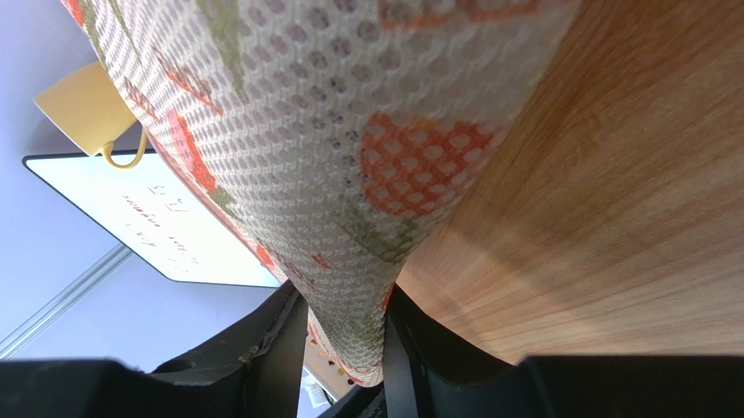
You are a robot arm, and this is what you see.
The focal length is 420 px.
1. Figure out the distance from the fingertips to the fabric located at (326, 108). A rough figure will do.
Distance is 10 centimeters.
